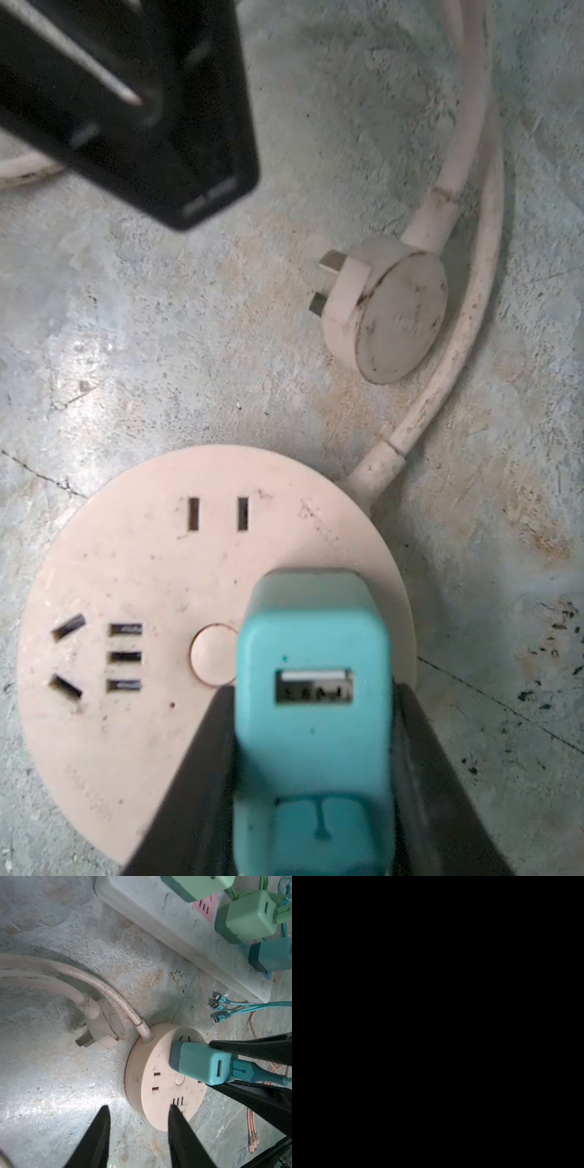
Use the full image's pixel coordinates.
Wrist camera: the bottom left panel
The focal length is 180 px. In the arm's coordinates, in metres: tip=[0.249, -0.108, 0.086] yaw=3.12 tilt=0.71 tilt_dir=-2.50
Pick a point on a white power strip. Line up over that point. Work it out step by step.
White power strip: pixel (137, 897)
Spot straight below the gripper: (86, 1067)
Gap right in the image ≈ 0.031 m
Gap up in the image ≈ 0.130 m
Image right, in the arm's axes = (cos(yaw), sin(yaw)) = (cos(3.12), sin(3.12)) = (-1.000, 0.022)
Image up, in the arm's axes = (-sin(yaw), cos(yaw)) = (-0.022, -1.000)
Move = gap right × image right + gap up × image up = 0.031 × (-1.000, 0.022) + 0.130 × (-0.022, -1.000) = (-0.034, -0.129) m
Target = tip + move = (0.249, -0.108) + (-0.034, -0.129) = (0.215, -0.237) m
Distance to move = √((-0.034)² + (-0.129)²) = 0.133 m
Lined up before the move (within 0.02 m)? 0.133 ≥ 0.02, so no
